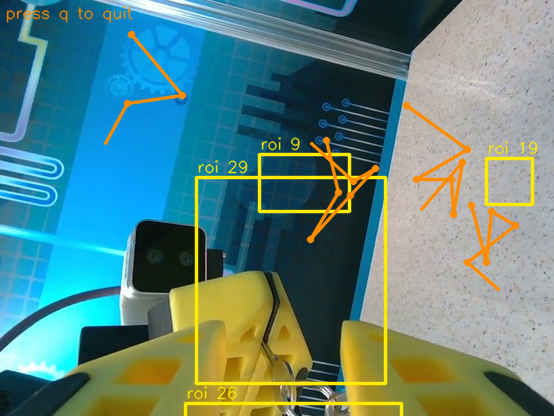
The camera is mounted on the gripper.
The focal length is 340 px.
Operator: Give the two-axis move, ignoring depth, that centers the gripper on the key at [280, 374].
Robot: Move the gripper 0 centimeters left and 3 centimeters down.
